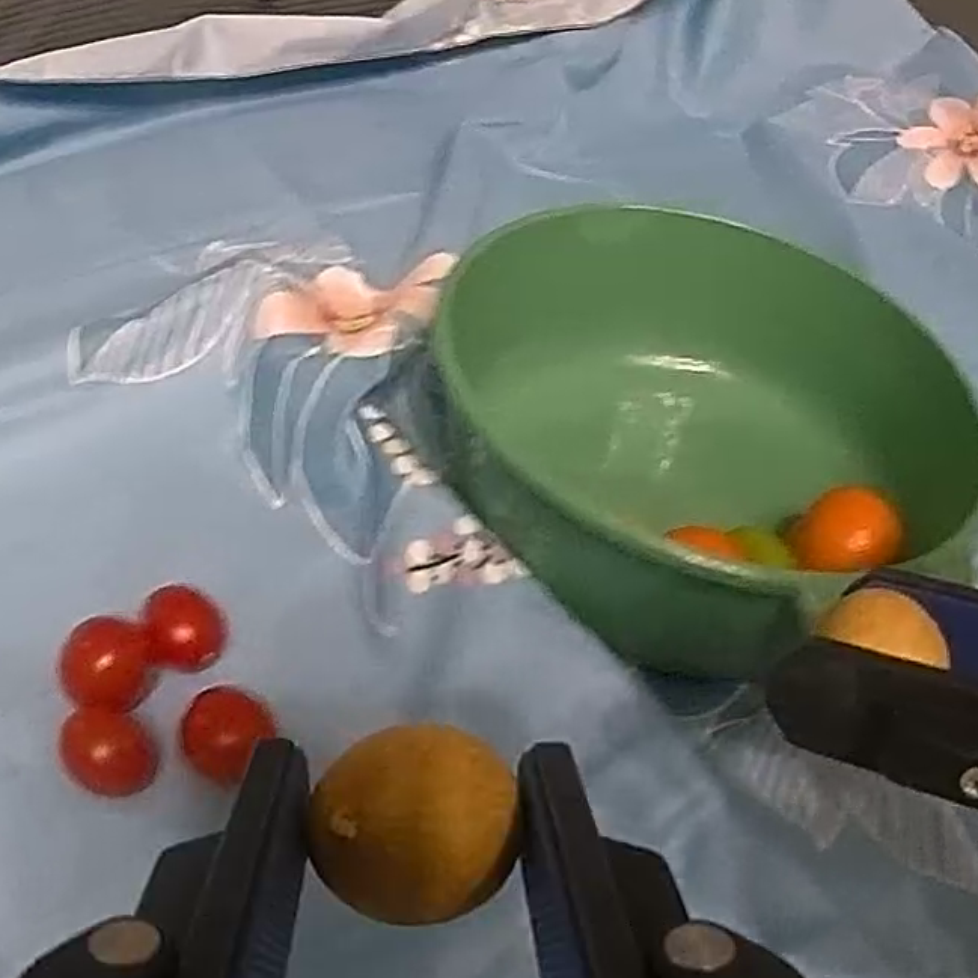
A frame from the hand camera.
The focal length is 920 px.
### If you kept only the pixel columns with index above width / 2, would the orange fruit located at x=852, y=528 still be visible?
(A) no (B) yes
B

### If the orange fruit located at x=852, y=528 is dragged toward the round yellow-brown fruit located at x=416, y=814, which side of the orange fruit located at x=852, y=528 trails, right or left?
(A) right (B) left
A

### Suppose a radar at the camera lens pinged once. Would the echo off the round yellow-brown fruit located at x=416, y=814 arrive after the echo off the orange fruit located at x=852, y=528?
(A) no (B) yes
A

